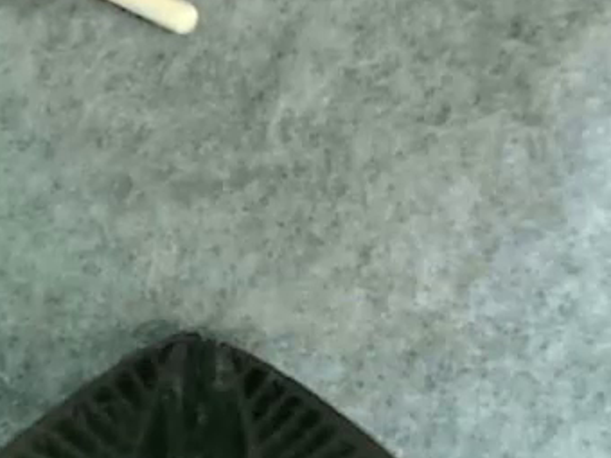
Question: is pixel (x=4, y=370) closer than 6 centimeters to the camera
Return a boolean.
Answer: false

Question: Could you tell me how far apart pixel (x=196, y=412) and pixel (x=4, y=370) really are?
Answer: ~4.8 centimeters

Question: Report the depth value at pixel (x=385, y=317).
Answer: Maybe 14.7 centimeters.

